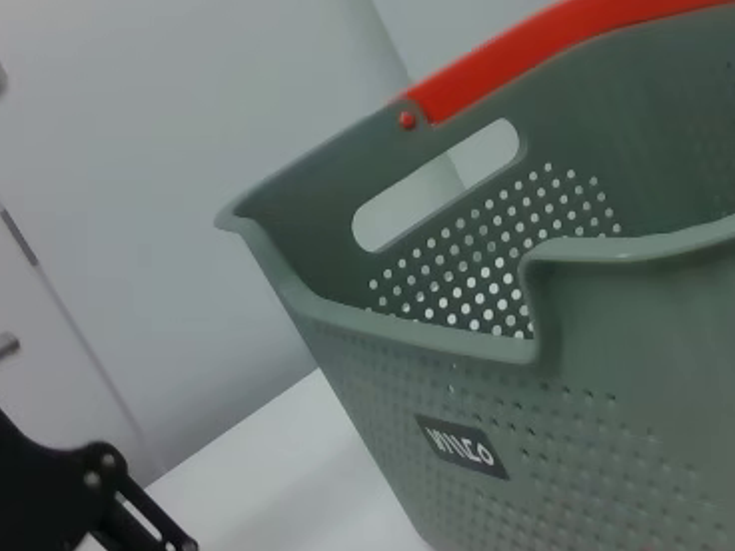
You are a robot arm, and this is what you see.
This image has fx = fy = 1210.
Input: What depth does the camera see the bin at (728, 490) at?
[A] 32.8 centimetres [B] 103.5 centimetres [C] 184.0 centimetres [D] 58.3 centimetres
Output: A
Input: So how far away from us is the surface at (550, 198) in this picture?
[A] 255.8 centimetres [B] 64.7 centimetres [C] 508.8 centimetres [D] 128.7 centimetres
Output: B
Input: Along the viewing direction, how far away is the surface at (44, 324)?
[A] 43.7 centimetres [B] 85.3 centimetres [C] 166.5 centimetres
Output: B
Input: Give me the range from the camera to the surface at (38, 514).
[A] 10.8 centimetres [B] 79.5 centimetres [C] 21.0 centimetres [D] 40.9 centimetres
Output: D
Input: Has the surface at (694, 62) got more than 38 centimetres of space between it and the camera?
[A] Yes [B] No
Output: A
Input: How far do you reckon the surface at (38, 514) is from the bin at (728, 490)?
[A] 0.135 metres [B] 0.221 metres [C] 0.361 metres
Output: B
